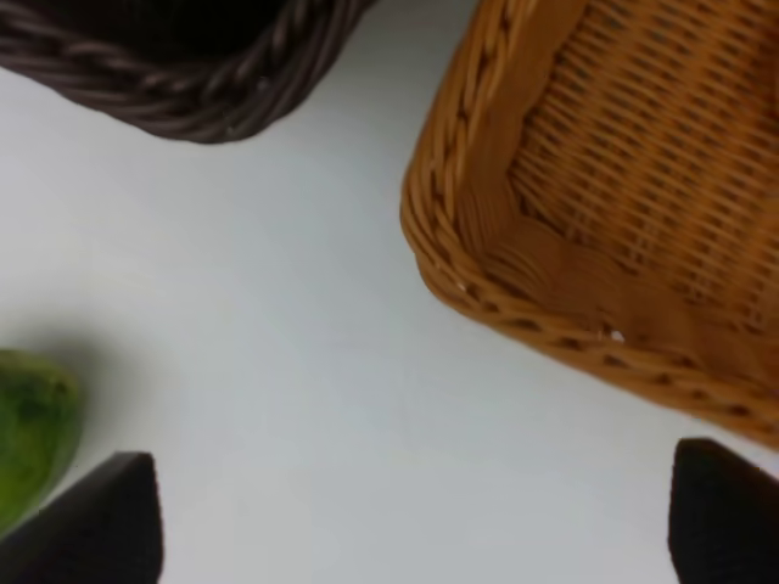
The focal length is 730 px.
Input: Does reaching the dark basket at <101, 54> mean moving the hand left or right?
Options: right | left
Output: left
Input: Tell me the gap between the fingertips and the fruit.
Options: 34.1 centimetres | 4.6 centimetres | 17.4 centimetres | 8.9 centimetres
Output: 17.4 centimetres
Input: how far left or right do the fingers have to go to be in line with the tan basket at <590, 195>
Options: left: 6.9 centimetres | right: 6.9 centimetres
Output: right: 6.9 centimetres
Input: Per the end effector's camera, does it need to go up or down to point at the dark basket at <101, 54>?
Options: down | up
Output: up
